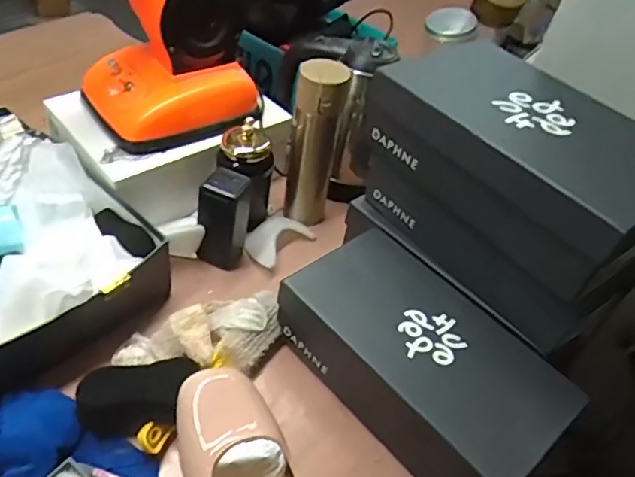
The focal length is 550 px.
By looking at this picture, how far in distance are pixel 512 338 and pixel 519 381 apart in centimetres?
5.1

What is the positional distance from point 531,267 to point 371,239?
200mm

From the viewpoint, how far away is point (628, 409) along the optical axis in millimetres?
860

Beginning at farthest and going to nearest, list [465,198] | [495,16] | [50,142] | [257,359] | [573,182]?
[495,16]
[573,182]
[50,142]
[257,359]
[465,198]

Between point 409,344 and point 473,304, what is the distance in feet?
0.32

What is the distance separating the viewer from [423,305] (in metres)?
0.61

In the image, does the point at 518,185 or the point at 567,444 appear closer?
the point at 518,185

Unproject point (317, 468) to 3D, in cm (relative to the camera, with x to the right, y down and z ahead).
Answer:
(-0.1, 23.6, 56.6)

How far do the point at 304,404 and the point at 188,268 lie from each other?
0.24 meters

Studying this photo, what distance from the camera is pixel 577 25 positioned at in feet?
2.17

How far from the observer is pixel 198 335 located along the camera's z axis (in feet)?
2.01

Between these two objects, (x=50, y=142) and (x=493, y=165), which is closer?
(x=493, y=165)

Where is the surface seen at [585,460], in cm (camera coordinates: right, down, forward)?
(45.3, 37.7, 96.9)

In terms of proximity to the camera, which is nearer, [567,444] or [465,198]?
[465,198]

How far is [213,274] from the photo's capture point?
2.417 feet

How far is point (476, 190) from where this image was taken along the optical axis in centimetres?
54.1

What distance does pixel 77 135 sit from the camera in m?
0.72

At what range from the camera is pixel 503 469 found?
492 mm

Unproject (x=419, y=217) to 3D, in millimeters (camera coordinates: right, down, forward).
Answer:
(119, -24, 654)

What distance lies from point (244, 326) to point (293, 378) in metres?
0.09

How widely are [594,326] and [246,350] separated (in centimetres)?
49.4

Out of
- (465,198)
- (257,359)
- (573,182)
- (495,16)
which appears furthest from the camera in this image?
(495,16)

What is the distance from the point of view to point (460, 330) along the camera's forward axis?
59.5 centimetres
